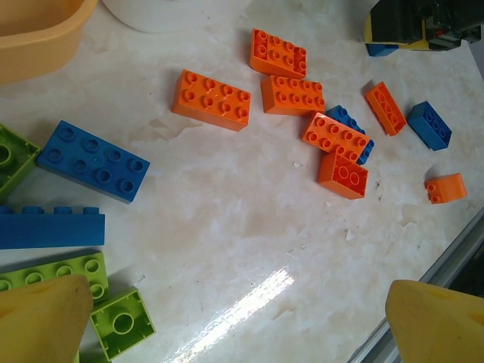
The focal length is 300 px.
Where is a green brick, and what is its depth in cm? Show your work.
Pixel: (122, 321)
Edge pixels: (110, 298), (132, 346)
Size in the image = √((132 − 110)² + (346 − 298)²) = 53 px
True size ≈ 3.3 cm
Depth = focal length × true size / size in the image = 300 × 3.3 / 53 = 18.7 cm
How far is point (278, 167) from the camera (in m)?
0.291
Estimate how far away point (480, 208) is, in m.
0.454
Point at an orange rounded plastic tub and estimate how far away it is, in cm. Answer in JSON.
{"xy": [29, 48], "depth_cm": 15.7}
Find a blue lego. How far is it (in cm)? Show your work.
Pixel: (74, 154)
Edge pixels: (82, 184), (104, 140)
Size in the image = √((104 − 82)² + (184 − 140)²) = 49 px
True size ≈ 3.3 cm
Depth = focal length × true size / size in the image = 300 × 3.3 / 49 = 20.2 cm
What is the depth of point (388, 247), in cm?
34.4
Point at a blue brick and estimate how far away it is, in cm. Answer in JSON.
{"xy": [32, 228], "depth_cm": 16.6}
